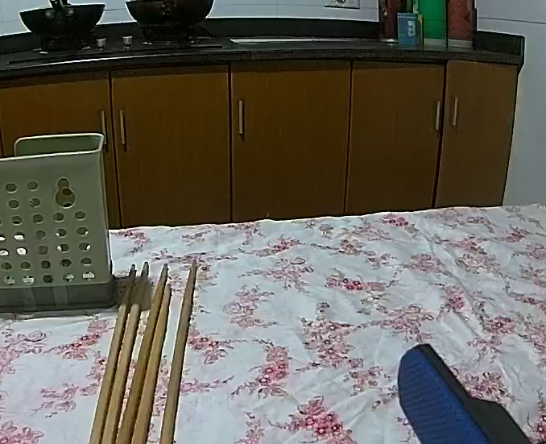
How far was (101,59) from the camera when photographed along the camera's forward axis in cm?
141.3

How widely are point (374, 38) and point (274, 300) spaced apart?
2.006m

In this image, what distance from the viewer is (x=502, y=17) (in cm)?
182.1

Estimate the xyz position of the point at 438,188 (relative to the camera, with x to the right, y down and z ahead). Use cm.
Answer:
(65.9, -12.7, 188.6)

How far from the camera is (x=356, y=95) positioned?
5.451ft

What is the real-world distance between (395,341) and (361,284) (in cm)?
9.9

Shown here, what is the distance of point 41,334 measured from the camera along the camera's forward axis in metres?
0.372

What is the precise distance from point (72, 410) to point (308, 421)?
0.158 m

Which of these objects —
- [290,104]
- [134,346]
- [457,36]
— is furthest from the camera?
[457,36]

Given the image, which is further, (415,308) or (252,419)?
(415,308)

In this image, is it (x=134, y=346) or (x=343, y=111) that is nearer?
(x=134, y=346)

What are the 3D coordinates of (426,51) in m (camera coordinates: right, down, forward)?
(0.580, -0.616, 1.689)

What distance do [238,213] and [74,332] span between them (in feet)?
4.437

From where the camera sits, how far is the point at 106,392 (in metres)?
0.312

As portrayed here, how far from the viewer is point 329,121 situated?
1675 mm

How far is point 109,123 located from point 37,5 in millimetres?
794

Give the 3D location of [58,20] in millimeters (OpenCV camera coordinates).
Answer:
(-714, -695, 1477)

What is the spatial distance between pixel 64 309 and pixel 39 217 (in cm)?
8.9

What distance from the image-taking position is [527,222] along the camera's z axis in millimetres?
646

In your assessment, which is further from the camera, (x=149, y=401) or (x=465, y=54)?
(x=465, y=54)

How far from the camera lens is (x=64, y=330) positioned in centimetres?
37.9

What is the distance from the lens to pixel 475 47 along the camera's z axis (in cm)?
199.2

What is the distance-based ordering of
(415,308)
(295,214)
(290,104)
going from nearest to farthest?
(415,308), (290,104), (295,214)
